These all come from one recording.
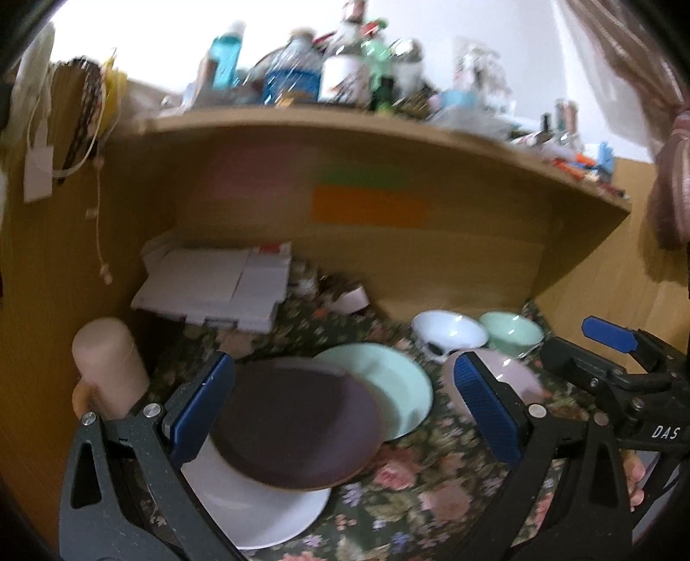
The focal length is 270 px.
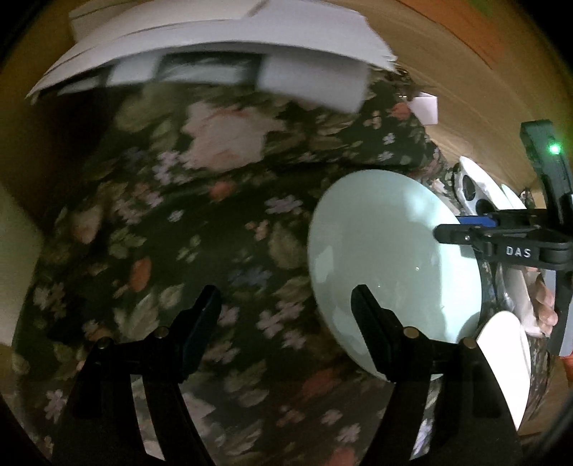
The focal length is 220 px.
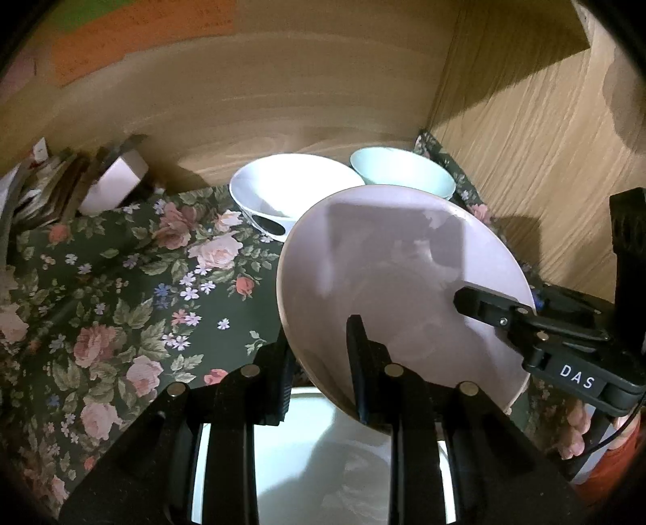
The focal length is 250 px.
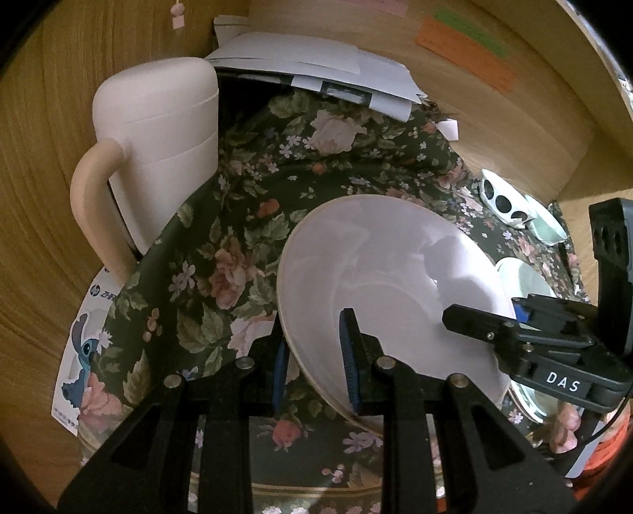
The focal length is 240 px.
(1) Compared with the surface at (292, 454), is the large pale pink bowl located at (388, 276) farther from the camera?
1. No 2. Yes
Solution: 2
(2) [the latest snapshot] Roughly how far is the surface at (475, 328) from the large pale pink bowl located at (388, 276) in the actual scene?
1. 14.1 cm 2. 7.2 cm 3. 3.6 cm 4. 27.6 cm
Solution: 2
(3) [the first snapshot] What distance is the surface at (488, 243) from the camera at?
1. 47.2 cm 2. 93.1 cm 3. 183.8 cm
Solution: 1
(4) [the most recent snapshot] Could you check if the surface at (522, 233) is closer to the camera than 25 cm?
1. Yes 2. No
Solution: 2
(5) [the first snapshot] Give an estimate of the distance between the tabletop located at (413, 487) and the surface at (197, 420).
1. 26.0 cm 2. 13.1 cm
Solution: 1
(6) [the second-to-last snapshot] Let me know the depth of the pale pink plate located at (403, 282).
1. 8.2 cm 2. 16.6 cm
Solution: 2
